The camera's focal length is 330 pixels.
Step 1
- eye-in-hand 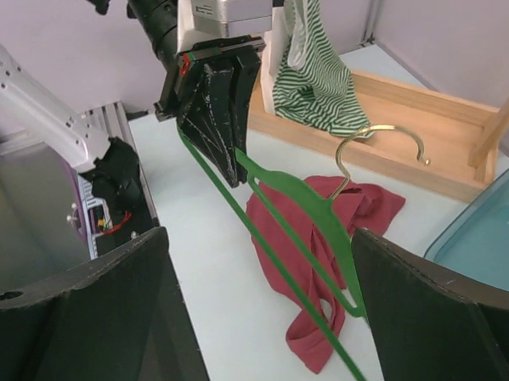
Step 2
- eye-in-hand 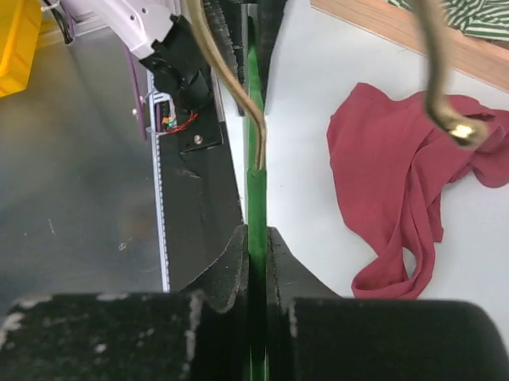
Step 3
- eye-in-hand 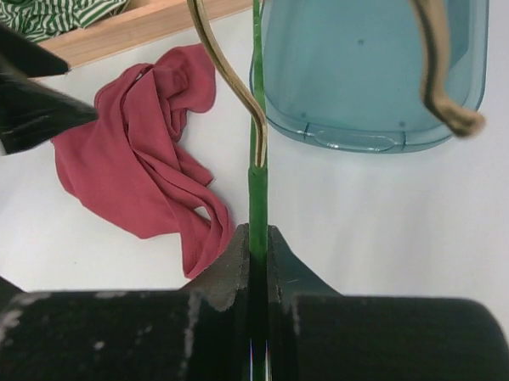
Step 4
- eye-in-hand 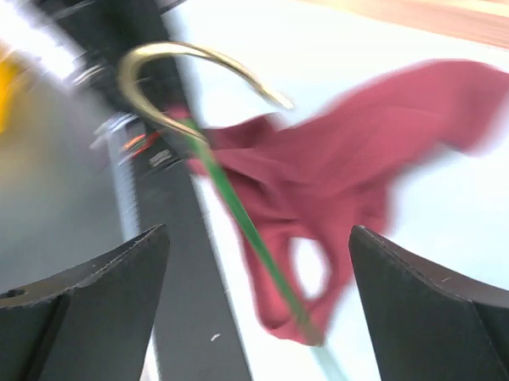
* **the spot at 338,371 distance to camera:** 35.5 cm
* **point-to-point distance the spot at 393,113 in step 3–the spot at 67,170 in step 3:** 43.7 cm
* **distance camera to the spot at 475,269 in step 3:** 36.2 cm
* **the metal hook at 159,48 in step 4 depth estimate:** 20.4 cm
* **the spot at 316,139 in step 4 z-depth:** 41.3 cm
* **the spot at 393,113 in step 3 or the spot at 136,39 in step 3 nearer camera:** the spot at 393,113 in step 3
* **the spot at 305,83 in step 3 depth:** 45.7 cm
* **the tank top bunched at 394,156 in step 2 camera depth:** 42.6 cm
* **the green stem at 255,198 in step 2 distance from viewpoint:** 11.1 cm
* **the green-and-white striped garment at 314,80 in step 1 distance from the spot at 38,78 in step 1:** 59.1 cm
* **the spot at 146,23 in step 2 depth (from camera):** 42.0 cm
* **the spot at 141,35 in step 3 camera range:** 50.8 cm
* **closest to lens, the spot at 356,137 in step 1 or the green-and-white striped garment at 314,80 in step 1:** the green-and-white striped garment at 314,80 in step 1
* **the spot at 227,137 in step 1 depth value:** 30.1 cm
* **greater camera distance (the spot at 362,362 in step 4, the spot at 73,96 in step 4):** the spot at 73,96 in step 4
